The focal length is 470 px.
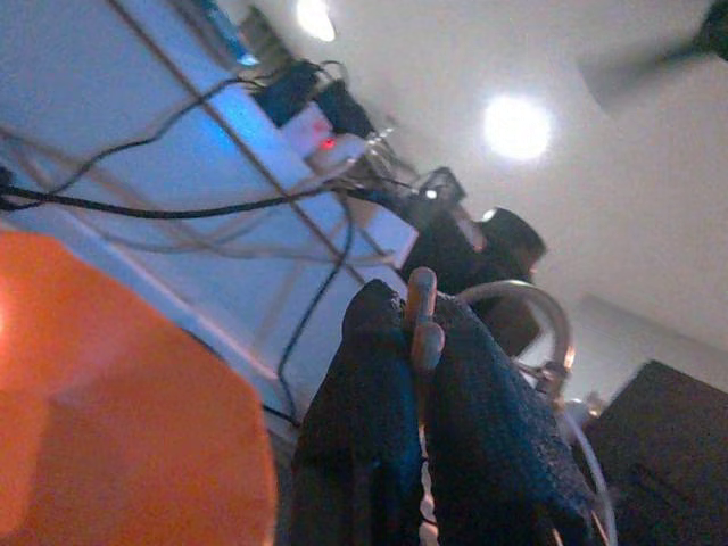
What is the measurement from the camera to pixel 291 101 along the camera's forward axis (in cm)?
53.7

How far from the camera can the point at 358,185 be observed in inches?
21.44

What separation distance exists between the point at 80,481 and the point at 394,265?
1.279 feet

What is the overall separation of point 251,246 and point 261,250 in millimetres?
12

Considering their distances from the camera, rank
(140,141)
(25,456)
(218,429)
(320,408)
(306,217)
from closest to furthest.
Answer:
1. (320,408)
2. (25,456)
3. (218,429)
4. (140,141)
5. (306,217)

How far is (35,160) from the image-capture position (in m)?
0.407

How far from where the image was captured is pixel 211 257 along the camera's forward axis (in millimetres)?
502

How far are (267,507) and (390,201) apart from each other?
0.398 meters

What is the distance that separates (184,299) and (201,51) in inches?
9.97

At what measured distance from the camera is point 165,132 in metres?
0.436

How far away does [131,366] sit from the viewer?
0.905 feet

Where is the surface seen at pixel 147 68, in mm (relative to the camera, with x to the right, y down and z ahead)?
(-198, -191, 415)

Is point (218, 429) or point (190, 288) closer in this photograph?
point (218, 429)

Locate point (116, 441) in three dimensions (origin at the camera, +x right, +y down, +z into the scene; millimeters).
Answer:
(-137, 91, 253)

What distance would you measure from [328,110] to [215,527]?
0.471 meters

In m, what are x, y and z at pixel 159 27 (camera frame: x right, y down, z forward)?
(-0.181, -0.221, 0.401)

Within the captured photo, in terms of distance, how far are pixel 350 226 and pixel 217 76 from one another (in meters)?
0.196

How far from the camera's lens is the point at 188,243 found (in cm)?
48.7

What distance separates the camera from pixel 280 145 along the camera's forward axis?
469 mm

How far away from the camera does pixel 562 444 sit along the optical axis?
2.49 inches

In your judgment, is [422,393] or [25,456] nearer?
[422,393]

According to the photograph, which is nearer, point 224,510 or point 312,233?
point 224,510

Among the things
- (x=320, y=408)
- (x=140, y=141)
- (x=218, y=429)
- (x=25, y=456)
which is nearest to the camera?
(x=320, y=408)
